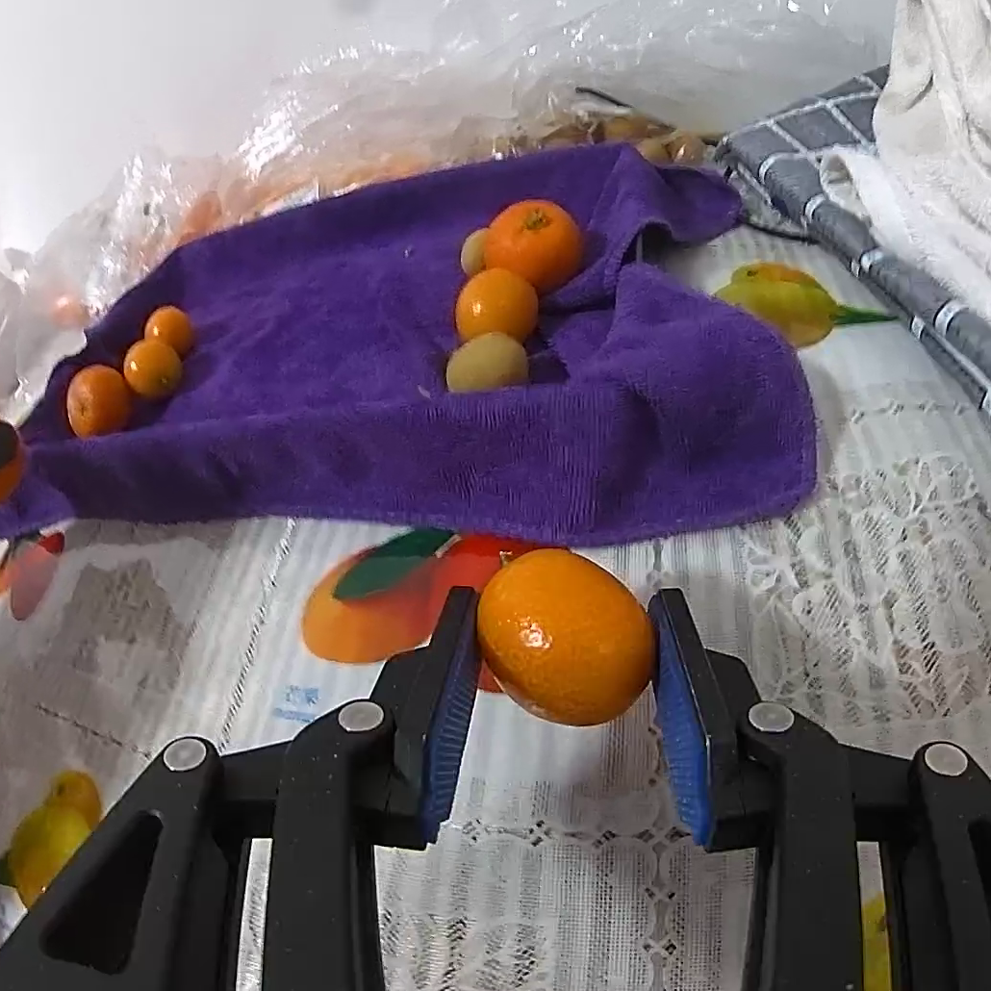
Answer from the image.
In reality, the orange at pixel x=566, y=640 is 35 mm wide.
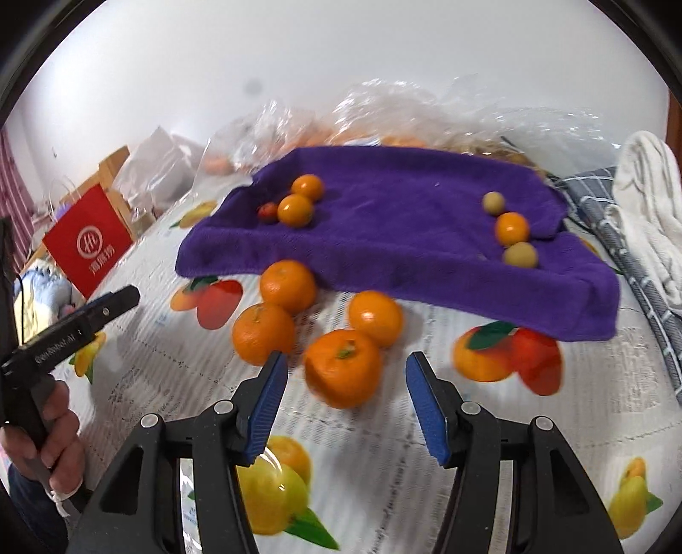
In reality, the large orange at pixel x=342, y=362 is 38 mm wide.
